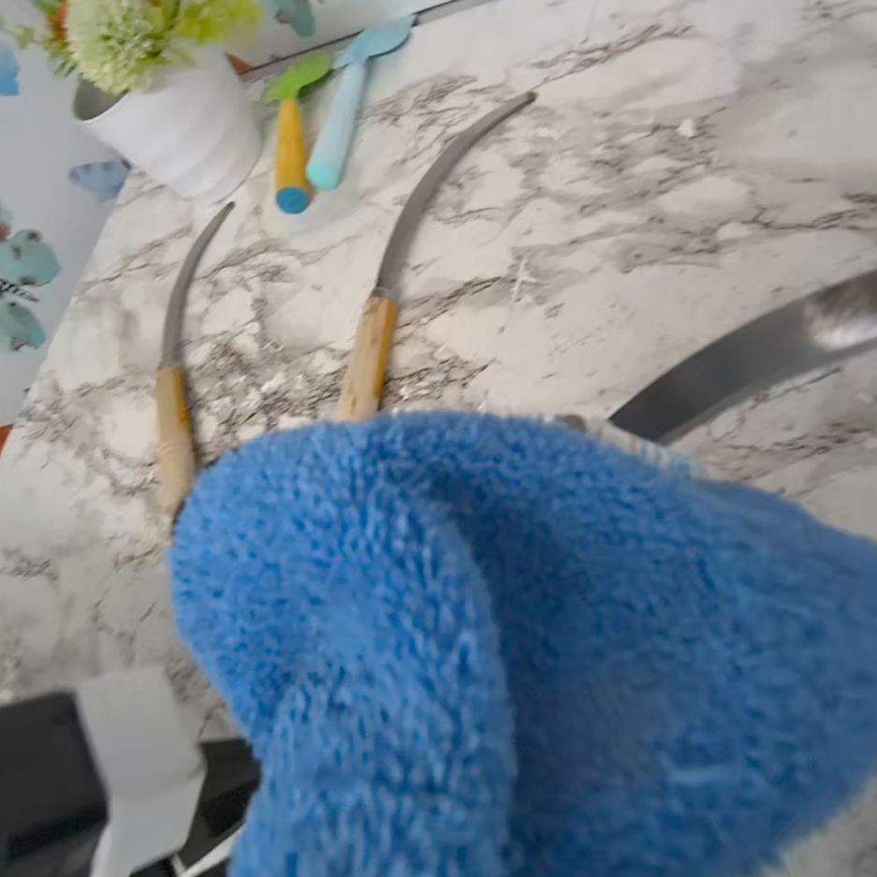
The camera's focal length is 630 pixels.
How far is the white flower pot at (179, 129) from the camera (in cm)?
51.8
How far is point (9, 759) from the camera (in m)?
0.114
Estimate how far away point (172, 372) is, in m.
0.489
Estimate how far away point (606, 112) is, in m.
0.376
